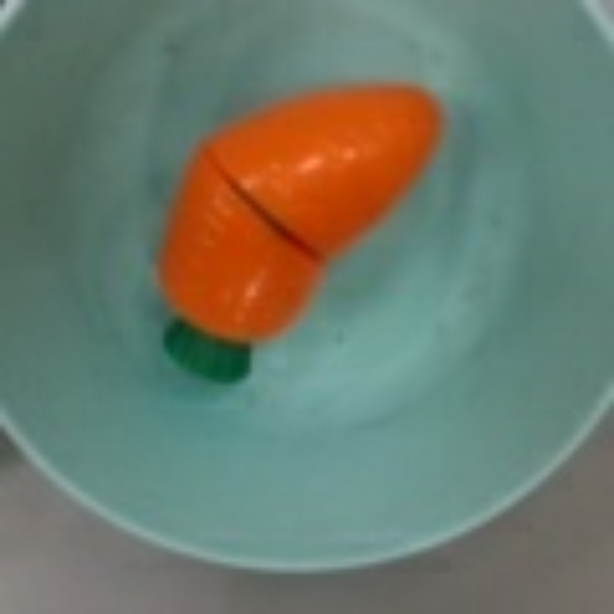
The point at (2,345) sits 6 inches from the camera.
The range from the camera to the mint-green bowl at (115,473) is 6 inches.
Out of the toy carrot at (289,217) and the point at (104,350), the one further from the camera is the point at (104,350).
The point at (406,575) sits 9 inches from the camera.
The distance of the point at (560,406) from the toy carrot at (289,217) is about 3 inches.
